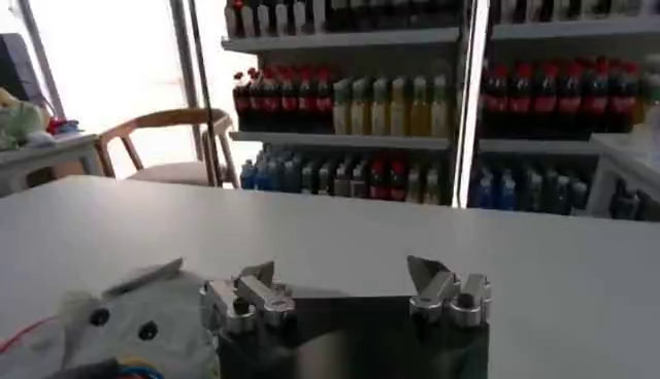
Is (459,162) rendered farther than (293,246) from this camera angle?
Yes

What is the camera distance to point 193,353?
0.276 metres

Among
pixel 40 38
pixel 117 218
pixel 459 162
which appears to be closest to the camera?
pixel 117 218

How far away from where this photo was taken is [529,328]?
0.983 feet

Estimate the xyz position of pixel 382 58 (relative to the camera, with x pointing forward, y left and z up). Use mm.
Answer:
(1479, -209, 598)

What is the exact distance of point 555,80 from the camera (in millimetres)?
1074

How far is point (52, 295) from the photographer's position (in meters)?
0.363

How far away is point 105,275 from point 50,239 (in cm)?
16.6

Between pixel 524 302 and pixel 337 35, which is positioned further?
pixel 337 35

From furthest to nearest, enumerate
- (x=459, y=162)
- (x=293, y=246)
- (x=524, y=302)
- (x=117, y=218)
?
(x=459, y=162)
(x=117, y=218)
(x=293, y=246)
(x=524, y=302)

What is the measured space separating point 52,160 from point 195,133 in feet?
3.804

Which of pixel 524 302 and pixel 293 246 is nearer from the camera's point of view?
pixel 524 302

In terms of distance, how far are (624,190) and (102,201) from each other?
1477 mm

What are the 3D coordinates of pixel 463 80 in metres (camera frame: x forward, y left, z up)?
(1.021, -0.389, 0.346)

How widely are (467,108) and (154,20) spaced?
1.975 metres

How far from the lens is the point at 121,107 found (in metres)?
2.357

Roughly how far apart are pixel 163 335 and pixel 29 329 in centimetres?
12.8

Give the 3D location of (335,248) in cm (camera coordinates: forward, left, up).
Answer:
(43.2, -0.2, -6.6)

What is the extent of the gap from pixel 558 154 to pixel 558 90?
31.7 centimetres

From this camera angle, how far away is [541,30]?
102.7 cm

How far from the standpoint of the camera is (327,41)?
3.976ft

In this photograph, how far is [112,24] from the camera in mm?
2126

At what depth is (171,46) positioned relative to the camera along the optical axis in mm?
2089
